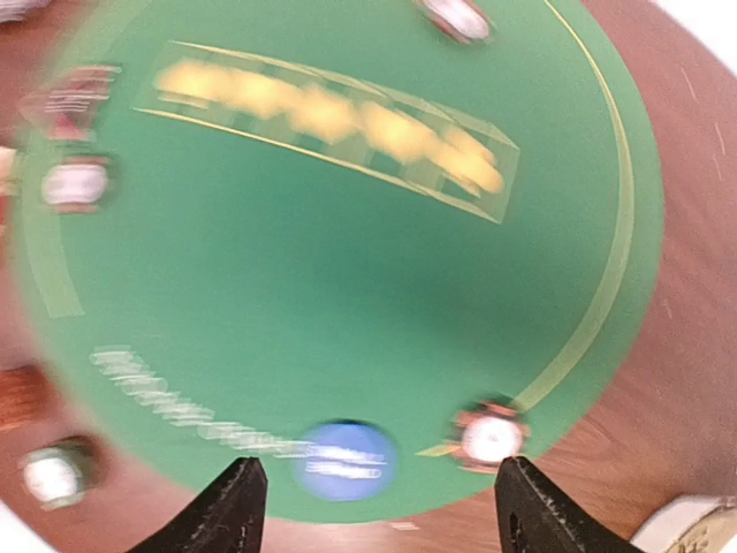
Would the gripper still be short of the blue marker disc at (x=349, y=463) after advancing 0.14 m in the direction it points? (Y/N) N
How far left or right of the fingertips is the blue marker disc at (x=349, y=463)? In meters, please. Tell me briefly. 0.016 m to the left to line up with the blue marker disc at (x=349, y=463).
